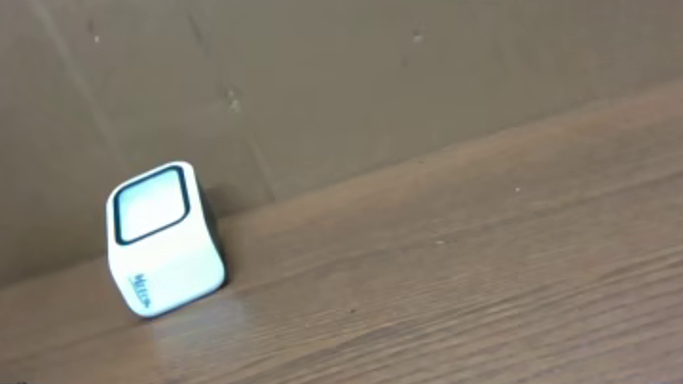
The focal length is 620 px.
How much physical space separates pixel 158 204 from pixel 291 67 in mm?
182

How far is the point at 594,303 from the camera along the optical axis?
14.13 inches

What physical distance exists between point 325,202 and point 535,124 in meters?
0.218

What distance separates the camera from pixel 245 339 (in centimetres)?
45.5

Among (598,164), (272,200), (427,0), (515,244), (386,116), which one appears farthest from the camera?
(272,200)

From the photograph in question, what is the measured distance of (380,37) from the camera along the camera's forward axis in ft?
1.903

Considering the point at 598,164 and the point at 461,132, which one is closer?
the point at 598,164

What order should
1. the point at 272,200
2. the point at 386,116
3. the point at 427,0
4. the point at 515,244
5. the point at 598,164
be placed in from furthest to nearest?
the point at 272,200, the point at 386,116, the point at 427,0, the point at 598,164, the point at 515,244

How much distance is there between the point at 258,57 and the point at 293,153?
0.104 m

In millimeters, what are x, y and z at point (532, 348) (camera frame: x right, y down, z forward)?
(107, 88, 347)

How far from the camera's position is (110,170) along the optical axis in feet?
2.187

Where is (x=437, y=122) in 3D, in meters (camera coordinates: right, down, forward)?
(0.095, -0.069, 0.615)

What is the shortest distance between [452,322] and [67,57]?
464 millimetres

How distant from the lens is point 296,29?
58.2cm

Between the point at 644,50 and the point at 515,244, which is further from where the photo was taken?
the point at 644,50

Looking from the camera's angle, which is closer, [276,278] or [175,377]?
[175,377]

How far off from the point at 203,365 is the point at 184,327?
64 millimetres

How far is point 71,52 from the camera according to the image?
608mm

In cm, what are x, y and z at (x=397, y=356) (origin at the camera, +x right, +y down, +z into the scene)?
(3.4, 10.2, 38.1)

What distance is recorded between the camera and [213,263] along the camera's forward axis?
525mm

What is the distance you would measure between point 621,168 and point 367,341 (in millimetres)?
241

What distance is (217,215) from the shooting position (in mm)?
681

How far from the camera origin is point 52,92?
629mm
